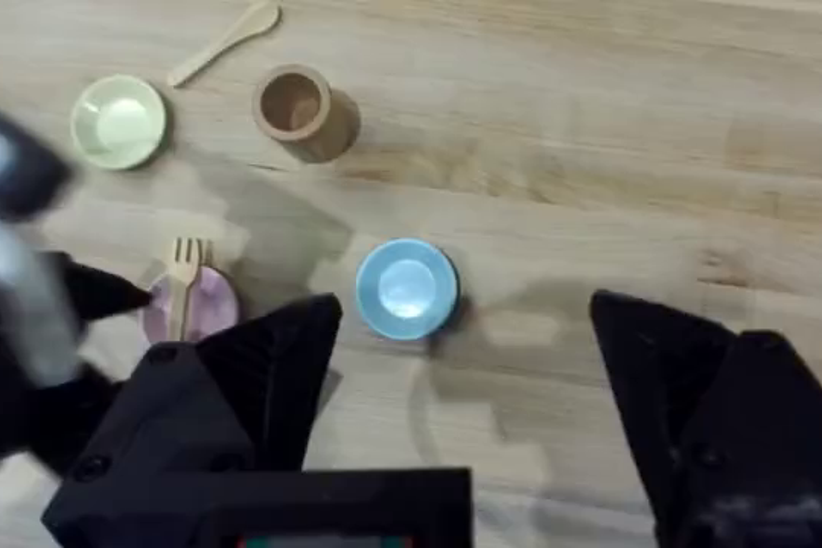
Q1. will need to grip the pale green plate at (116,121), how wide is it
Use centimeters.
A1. 8.3 centimeters

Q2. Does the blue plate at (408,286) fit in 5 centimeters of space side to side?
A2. no

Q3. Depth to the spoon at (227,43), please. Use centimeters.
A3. 46.5 centimeters

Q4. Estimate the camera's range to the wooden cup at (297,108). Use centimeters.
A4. 42.9 centimeters

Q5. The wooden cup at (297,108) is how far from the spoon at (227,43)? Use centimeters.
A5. 10.2 centimeters

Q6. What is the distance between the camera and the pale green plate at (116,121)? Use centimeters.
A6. 46.0 centimeters

